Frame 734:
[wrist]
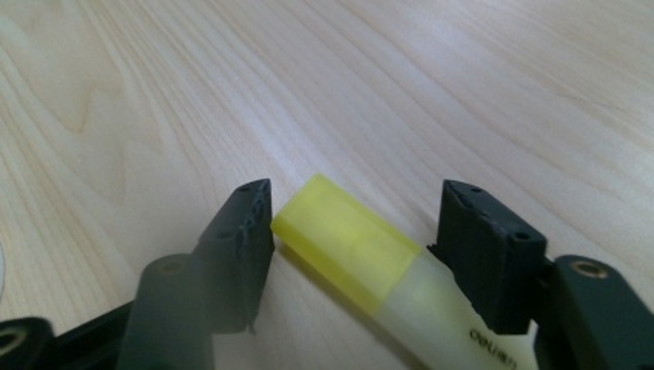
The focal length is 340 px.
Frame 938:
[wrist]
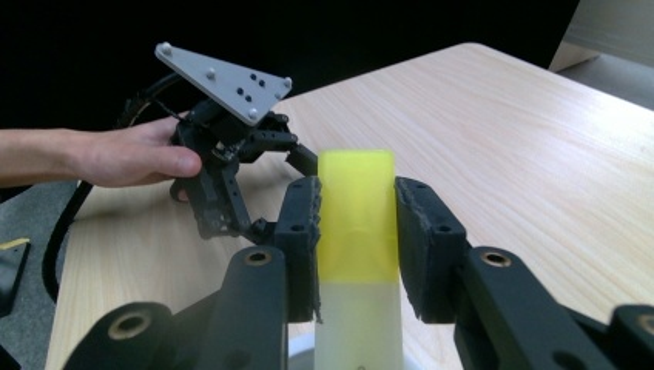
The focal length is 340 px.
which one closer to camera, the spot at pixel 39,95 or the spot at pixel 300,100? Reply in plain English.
When the spot at pixel 39,95 and the spot at pixel 300,100 are compared by distance to the camera, the closer is the spot at pixel 300,100.
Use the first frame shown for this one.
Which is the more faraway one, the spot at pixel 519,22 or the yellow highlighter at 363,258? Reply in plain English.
Comparing the yellow highlighter at 363,258 and the spot at pixel 519,22, the more distant object is the spot at pixel 519,22.
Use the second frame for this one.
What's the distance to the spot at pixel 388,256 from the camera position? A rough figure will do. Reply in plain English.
Along the camera's viewing axis, the spot at pixel 388,256 is 97 mm out.
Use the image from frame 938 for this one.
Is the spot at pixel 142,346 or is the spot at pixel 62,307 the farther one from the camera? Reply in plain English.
When the spot at pixel 142,346 and the spot at pixel 62,307 are compared by camera distance, the farther is the spot at pixel 62,307.
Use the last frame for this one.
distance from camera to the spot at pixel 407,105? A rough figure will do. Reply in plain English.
Relative to the camera, the spot at pixel 407,105 sits at a depth of 429 mm.
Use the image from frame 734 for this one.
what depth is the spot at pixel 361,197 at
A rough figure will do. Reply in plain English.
The spot at pixel 361,197 lies at roughly 121 mm from the camera.
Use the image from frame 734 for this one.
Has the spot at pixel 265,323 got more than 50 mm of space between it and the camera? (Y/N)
Y
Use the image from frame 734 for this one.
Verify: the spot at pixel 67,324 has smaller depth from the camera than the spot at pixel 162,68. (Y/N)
Y
